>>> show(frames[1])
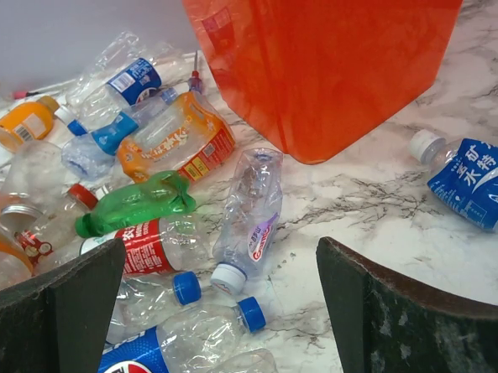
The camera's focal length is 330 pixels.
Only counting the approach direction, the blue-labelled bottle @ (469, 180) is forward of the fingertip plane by 12.3 centimeters.
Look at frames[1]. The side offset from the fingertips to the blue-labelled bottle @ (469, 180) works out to 22.0 centimeters to the right.
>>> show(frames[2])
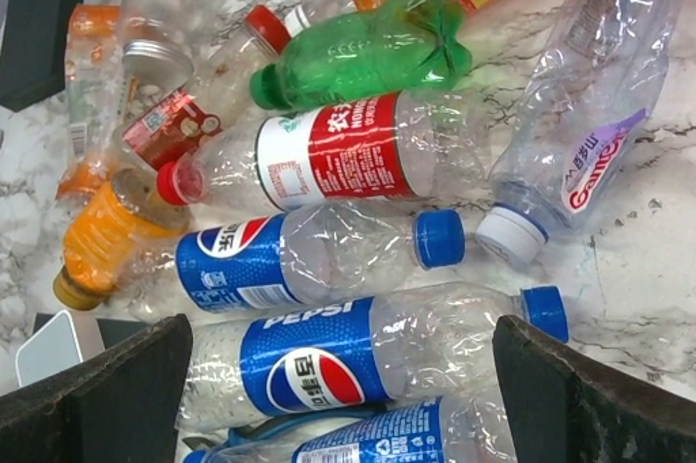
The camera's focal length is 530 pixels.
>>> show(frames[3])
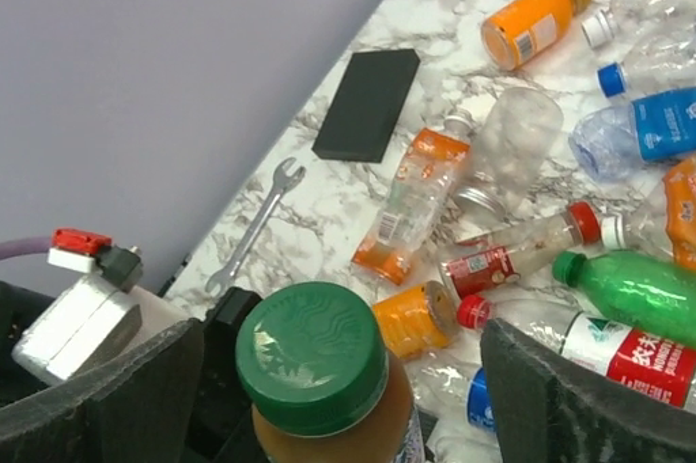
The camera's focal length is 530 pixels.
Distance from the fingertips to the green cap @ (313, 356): 1.1 centimeters.
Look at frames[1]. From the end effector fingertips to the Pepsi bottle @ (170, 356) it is 17.1 centimeters.
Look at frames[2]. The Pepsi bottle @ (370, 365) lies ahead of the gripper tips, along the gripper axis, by 5.1 centimeters.
